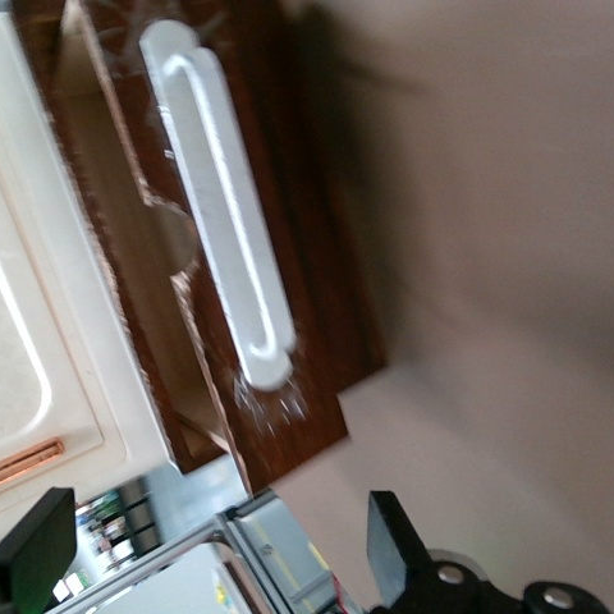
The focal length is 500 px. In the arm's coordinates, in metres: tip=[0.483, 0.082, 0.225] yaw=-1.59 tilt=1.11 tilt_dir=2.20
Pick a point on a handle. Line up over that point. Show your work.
Handle: at (191, 90)
Spot straight below the gripper: (594, 261)
Error right in the picture: about -0.164 m
Error up in the picture: about 0.063 m
Picture right, in the arm's axes = (cos(yaw), sin(yaw)) = (cos(-1.59), sin(-1.59)) = (-0.019, -1.000)
Picture up, in the arm's axes = (-sin(yaw), cos(yaw)) = (1.000, -0.019)
Move = error right * picture right + error up * picture up = -0.164 * (-0.019, -1.000) + 0.063 * (1.000, -0.019) = (0.066, 0.163) m
Goal = tip + move = (0.483, 0.082) + (0.066, 0.163) = (0.549, 0.245) m
Length of the move = sqrt(0.066^2 + 0.163^2) = 0.176 m
Lined up already (within 0.02 m)? 0.176 >= 0.02, so no
